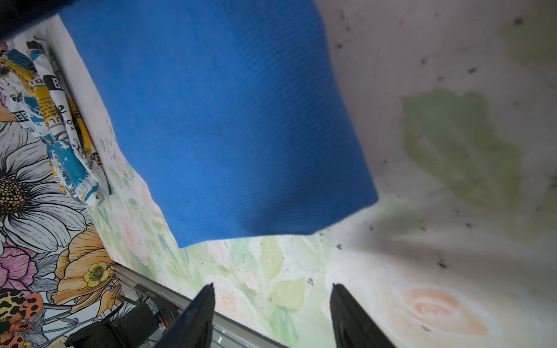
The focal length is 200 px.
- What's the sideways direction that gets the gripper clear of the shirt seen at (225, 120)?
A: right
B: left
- A
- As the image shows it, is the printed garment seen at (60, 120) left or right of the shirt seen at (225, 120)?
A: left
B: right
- A
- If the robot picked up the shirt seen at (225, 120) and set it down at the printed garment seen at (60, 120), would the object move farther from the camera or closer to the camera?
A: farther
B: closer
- A
